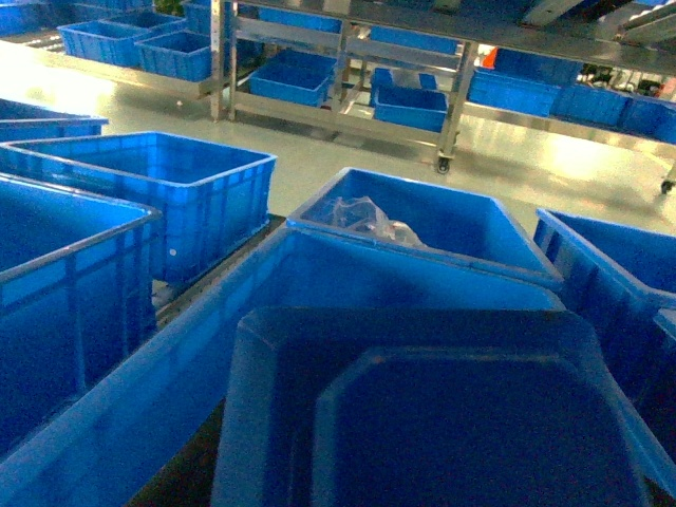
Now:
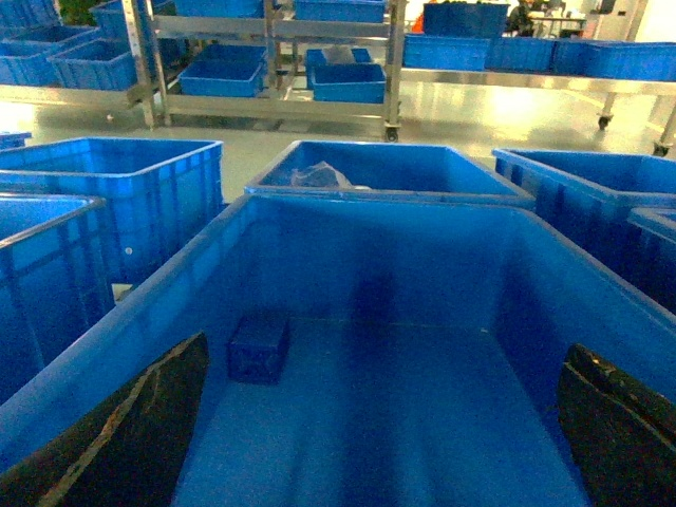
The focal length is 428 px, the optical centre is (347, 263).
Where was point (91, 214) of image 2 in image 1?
[146, 225]
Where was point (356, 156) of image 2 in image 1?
[400, 191]
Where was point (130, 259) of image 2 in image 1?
[172, 259]
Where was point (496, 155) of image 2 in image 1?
[540, 216]
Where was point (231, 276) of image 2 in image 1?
[259, 306]
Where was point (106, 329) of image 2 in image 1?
[142, 362]
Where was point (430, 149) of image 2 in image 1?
[475, 198]
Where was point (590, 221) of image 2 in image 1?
[617, 309]
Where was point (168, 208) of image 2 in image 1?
[215, 217]
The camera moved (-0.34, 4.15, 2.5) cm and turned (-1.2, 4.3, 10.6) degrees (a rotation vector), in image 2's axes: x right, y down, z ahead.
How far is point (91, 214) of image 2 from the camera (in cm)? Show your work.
Same point in image 1: (146, 225)
Lens distortion: small
Corrected for the turn = (146, 225) rotated by (1.2, -4.3, -10.6) degrees = (101, 257)
Disparity in y = 257 - 214 = 43 px
Pixels from centre = 257 - 263 = -6 px
Depth = (focal length * move down - pixels from centre * move ahead) / disparity = (428 * 4.15 - (-6) * 2.5) / 43 = (1776.2 - (-15)) / 43 = 1791.2 / 43 = 41.7 cm
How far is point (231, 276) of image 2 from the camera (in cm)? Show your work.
Same point in image 1: (259, 306)
Lens distortion: small
Corrected for the turn = (259, 306) rotated by (1.2, -4.3, -10.6) degrees = (234, 316)
Disparity in y = 316 - 276 = 40 px
Pixels from centre = 316 - 263 = 53 px
Depth = (focal length * move down - pixels from centre * move ahead) / disparity = (428 * 4.15 - 53 * 2.5) / 40 = (1776.2 - 132.5) / 40 = 1643.7 / 40 = 41.1 cm
